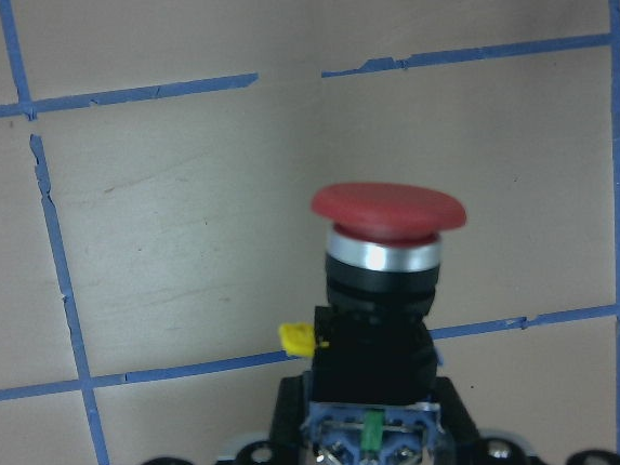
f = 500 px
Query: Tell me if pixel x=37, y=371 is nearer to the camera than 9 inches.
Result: No.
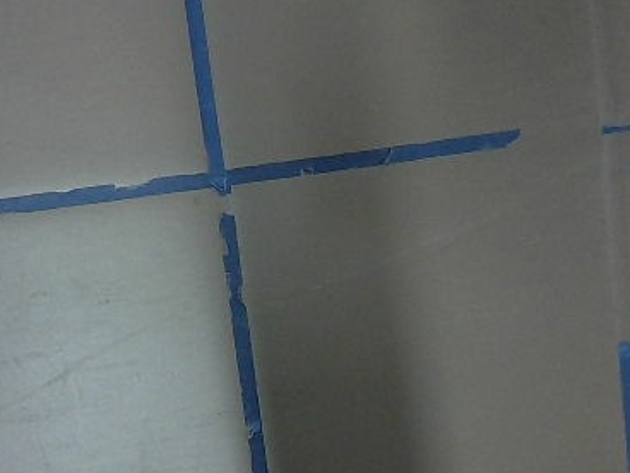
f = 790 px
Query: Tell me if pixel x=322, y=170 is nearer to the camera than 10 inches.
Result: No.
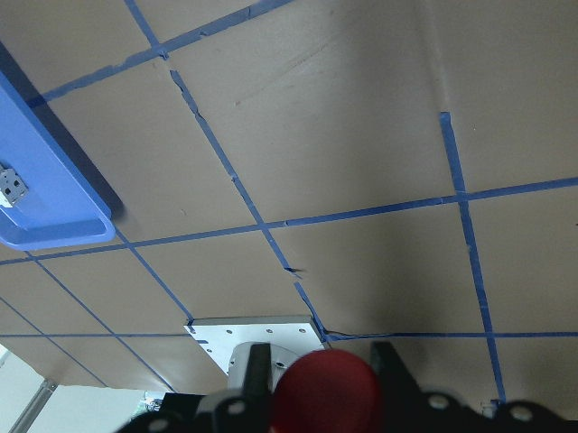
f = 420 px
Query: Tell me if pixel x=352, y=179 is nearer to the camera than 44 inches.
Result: Yes.
